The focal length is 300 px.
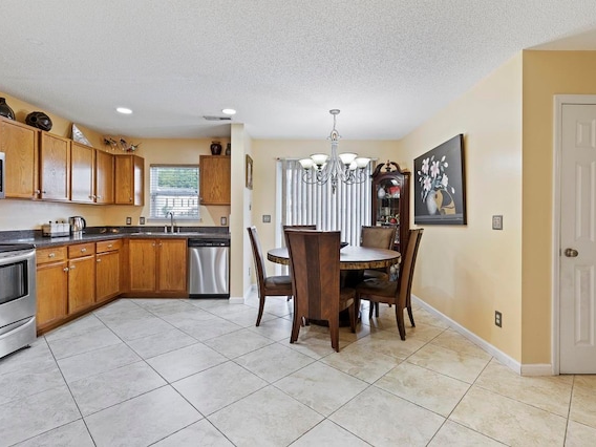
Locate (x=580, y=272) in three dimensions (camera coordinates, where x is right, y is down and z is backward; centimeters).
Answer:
(211, 36, -220)

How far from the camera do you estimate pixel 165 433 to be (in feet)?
5.17

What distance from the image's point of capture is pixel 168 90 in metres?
2.95

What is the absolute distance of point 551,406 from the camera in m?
1.83

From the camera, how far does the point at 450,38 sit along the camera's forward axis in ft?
6.72

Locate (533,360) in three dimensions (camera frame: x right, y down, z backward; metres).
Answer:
(1.77, 1.03, -2.21)

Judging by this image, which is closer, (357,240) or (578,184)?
(578,184)

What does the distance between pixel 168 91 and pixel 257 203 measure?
214 centimetres

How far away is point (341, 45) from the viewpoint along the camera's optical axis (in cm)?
213

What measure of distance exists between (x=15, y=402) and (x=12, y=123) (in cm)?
259

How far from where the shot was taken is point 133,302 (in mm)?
4004

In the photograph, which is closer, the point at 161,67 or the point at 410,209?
the point at 161,67

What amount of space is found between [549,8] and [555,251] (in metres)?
1.61

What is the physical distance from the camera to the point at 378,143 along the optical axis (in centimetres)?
477

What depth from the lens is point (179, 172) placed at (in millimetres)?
4758

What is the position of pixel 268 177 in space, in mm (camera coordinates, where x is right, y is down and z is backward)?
(-478, -731, -4719)

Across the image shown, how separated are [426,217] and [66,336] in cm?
410

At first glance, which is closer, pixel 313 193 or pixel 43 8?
pixel 43 8

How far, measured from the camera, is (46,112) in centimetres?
361

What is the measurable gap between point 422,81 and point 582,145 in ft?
4.32

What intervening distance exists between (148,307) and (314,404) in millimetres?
2820

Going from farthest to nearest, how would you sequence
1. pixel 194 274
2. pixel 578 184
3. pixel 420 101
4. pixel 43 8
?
pixel 194 274 → pixel 420 101 → pixel 578 184 → pixel 43 8

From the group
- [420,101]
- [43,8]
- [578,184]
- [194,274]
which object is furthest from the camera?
[194,274]
